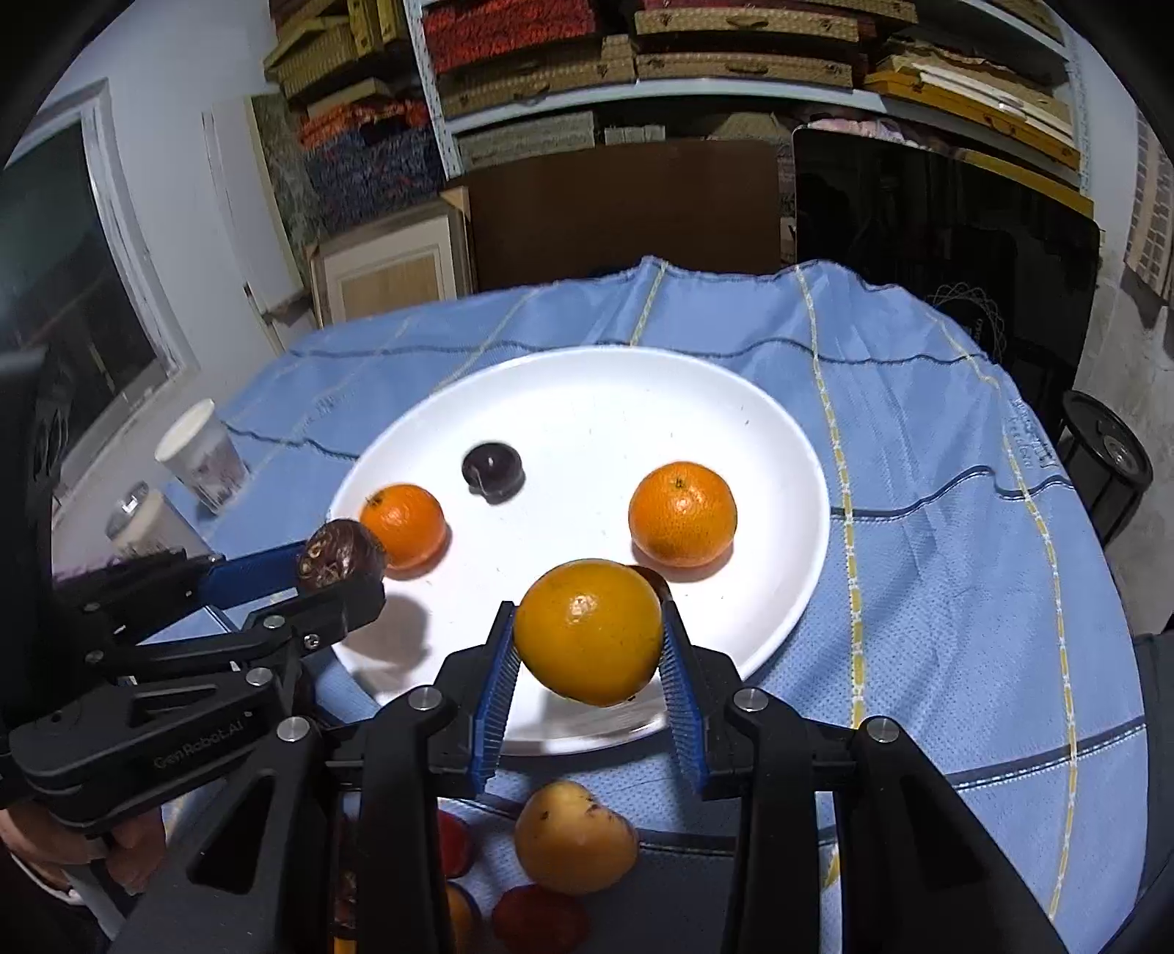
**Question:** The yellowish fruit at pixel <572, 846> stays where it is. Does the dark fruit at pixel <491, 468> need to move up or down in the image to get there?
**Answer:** down

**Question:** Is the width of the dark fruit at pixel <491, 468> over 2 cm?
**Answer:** yep

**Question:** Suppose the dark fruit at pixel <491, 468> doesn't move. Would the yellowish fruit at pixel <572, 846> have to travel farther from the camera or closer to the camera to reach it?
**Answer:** farther

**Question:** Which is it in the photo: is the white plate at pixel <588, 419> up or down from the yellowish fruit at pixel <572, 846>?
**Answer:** up

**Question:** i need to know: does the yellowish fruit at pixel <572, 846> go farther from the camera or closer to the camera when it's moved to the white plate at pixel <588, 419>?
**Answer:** farther

